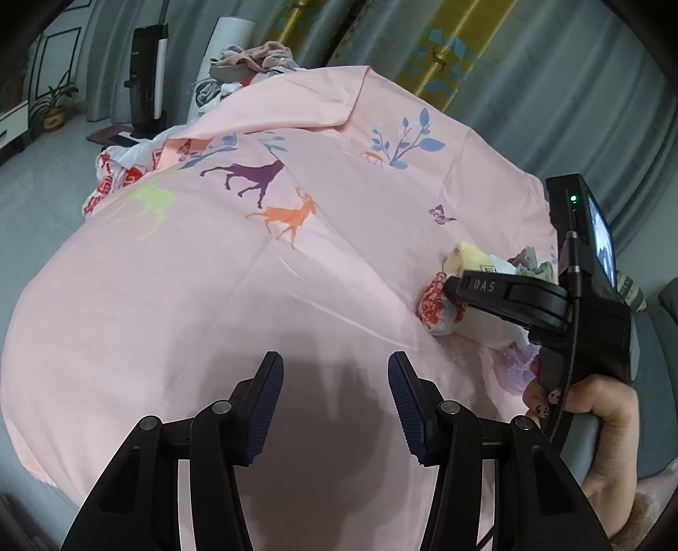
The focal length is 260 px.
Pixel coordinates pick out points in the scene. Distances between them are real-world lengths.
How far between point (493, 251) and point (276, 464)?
577 millimetres

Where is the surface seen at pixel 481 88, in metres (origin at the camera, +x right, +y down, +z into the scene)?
(0.562, -0.783, 0.670)

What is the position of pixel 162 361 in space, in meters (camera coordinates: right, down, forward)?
(-0.097, 0.040, 0.118)

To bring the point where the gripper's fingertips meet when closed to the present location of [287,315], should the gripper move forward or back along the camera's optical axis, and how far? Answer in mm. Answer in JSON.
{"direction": "forward", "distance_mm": 48}

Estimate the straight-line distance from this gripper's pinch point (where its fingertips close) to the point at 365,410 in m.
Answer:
0.055

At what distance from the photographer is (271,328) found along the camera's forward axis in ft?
0.545

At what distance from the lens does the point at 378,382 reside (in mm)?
176

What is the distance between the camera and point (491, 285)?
0.131m

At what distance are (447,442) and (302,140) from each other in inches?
18.60

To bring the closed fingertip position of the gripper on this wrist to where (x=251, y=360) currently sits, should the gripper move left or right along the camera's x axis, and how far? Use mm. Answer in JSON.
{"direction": "left", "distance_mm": 51}

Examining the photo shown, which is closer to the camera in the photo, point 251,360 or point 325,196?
point 251,360

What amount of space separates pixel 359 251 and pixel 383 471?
205mm

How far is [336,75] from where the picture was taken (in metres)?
0.455

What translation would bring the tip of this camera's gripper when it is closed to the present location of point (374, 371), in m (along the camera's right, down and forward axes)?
(0.027, 0.024, 0.049)

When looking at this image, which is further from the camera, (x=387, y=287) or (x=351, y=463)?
(x=387, y=287)

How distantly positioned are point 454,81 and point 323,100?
66.9cm

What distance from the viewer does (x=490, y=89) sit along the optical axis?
2.153 feet

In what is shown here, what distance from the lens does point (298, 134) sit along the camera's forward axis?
42.1 cm

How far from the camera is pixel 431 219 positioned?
0.430m

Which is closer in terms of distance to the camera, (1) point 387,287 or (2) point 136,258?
(2) point 136,258

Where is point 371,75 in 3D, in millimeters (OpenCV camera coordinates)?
(87, -539, 489)

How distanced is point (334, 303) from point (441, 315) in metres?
0.095

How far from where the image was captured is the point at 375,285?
0.768 ft

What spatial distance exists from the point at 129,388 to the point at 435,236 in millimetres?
422

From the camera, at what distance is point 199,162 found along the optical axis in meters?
0.248

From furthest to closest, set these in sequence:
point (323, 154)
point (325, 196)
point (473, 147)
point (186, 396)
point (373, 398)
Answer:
point (473, 147) > point (323, 154) > point (325, 196) > point (373, 398) > point (186, 396)

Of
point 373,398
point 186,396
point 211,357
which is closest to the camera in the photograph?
point 186,396
